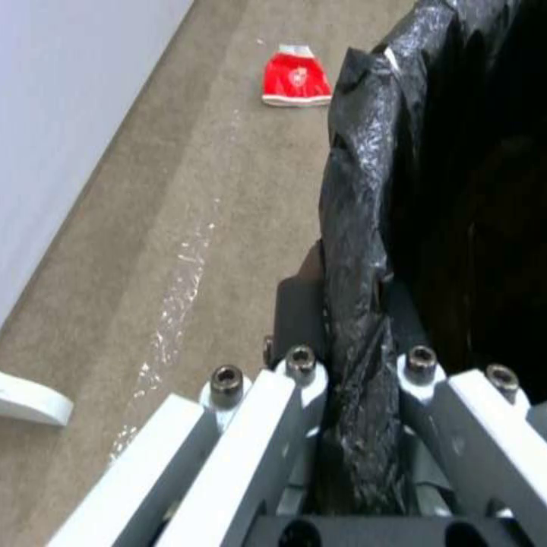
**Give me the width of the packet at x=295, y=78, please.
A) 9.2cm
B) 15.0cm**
B)

